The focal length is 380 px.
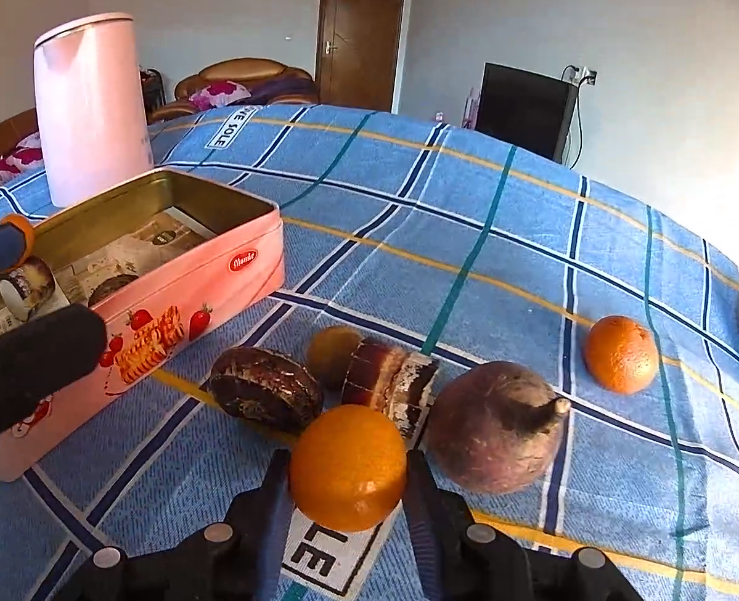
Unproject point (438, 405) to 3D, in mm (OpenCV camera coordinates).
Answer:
(24, 35, 124)

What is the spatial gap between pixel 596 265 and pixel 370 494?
28.7 centimetres

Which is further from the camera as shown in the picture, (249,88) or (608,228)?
(249,88)

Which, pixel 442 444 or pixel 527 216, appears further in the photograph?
pixel 527 216

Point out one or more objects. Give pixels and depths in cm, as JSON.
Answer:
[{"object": "dark pastry", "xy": [264, 389], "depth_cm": 11.9}, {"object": "brown round fruit", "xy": [495, 426], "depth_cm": 10.9}, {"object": "cake slice", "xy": [391, 383], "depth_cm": 13.0}, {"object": "small greenish fruit", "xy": [332, 355], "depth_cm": 14.8}, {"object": "pink tin box", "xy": [193, 284], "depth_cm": 16.0}, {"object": "pink kettle", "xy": [92, 108], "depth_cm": 27.6}]

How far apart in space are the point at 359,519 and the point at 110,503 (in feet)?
0.312

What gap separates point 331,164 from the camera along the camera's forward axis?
35.3cm

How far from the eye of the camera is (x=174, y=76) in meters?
3.189

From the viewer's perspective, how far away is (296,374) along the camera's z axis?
0.125 meters

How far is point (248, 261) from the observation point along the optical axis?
0.184 metres

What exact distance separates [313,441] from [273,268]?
4.87 inches

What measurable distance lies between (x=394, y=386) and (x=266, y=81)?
148.62 inches

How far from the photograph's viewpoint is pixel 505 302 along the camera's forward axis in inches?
8.99

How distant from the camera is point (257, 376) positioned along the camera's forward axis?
120 millimetres

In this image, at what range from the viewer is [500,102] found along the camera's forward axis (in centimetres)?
165.7

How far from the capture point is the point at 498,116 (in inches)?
67.32

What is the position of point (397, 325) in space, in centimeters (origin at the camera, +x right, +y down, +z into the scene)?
(1.5, 1.3, 19.9)

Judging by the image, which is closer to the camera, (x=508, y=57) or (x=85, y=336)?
(x=85, y=336)
